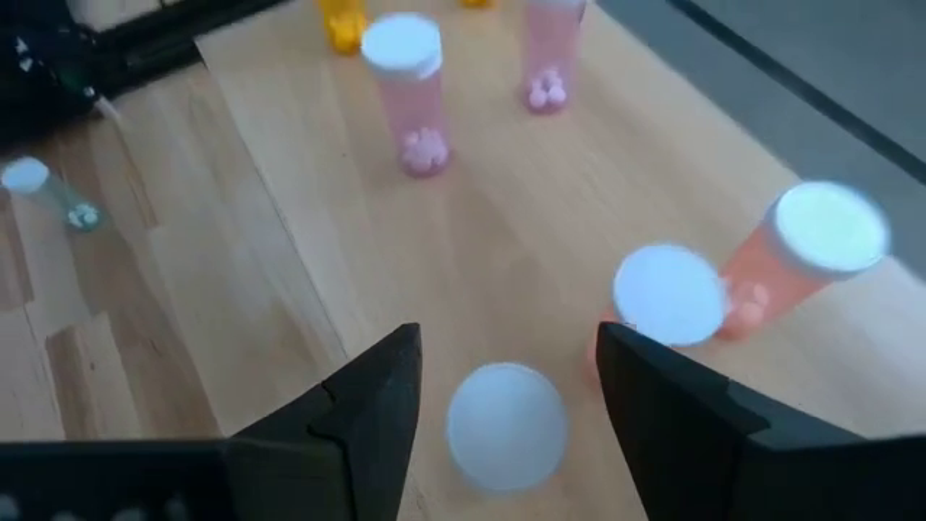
> Is the robot hand farther left than the pink medicine bottle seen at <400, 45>?
no
> In the image, going from the pink medicine bottle to the white cap seen at <507, 414>, is the direction up or down?
down
> Destination is the pink medicine bottle. Moving the white cap seen at <507, 414> there: closer to the camera or farther from the camera?
farther
